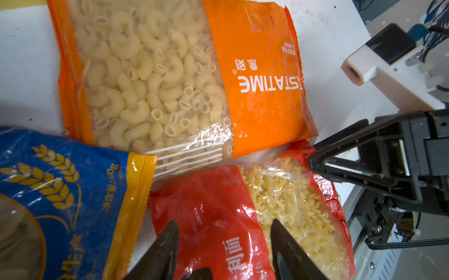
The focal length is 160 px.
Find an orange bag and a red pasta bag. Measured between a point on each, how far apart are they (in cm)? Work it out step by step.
Orange bag: at (150, 110), depth ≈ 12.6 cm
Red pasta bag: at (225, 203), depth ≈ 11.8 cm
Offset across the image ≈ 8.9 cm
Depth offset = 12.6 − 11.8 = 0.8 cm
Distance = √(offset across the image² + depth offset²) = √(8.9² + 0.8²) = 8.9 cm
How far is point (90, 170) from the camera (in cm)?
10.7
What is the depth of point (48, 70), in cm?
13.4
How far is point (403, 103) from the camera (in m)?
0.145
